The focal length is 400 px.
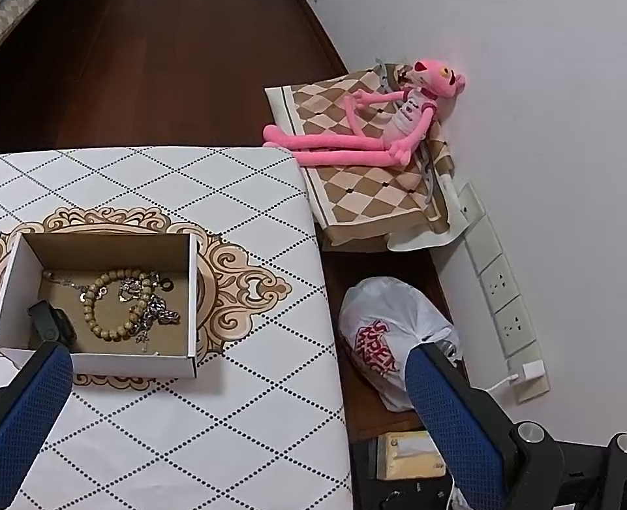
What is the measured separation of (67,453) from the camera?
0.28 m

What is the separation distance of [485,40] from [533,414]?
70.0 centimetres

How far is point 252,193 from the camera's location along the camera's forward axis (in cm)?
49.2

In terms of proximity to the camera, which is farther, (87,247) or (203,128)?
(203,128)

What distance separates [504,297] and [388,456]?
370 millimetres

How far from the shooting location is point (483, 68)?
69.4 cm

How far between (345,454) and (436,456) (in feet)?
1.51

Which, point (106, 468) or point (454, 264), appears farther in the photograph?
point (454, 264)

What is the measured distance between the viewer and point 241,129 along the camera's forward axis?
1216mm

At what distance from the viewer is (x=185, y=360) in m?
0.30

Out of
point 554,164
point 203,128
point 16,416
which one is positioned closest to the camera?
point 16,416

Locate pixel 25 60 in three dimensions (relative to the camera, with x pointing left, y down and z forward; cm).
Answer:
(118.1, -82.4, 122.3)

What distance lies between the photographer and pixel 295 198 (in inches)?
19.73

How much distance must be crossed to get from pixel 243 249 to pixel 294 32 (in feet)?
5.17

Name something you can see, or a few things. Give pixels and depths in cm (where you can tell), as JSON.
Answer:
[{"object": "open cardboard box", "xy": [10, 283], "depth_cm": 29.0}, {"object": "white plastic bag", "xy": [385, 335], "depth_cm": 71.2}, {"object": "wooden bead bracelet", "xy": [109, 303]}, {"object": "pink plush toy", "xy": [372, 133], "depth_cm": 95.9}, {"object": "diamond-pattern cloth", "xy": [176, 440], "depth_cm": 32.2}]

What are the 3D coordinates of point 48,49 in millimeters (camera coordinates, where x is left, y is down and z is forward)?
(1104, -887, 1285)

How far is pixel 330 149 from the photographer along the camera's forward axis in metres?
0.89

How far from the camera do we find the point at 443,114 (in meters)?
0.84
